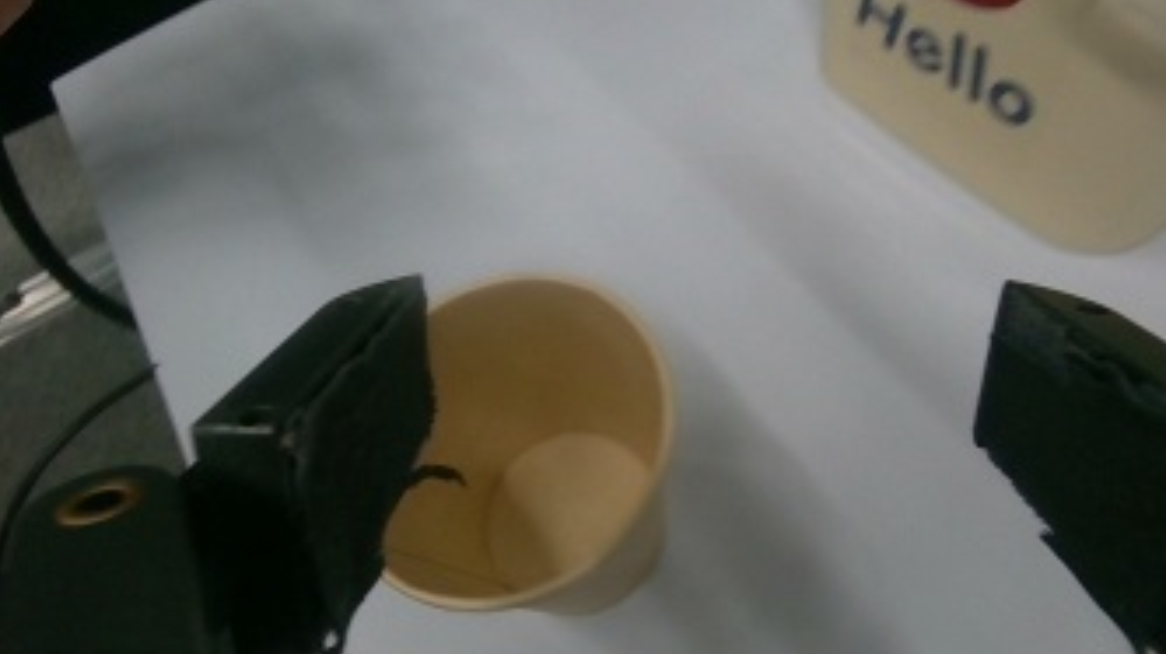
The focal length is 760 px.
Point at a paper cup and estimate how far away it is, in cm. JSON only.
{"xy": [533, 540], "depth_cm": 22.6}
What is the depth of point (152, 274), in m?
0.308
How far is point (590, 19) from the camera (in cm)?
34.9
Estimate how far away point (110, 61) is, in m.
0.389
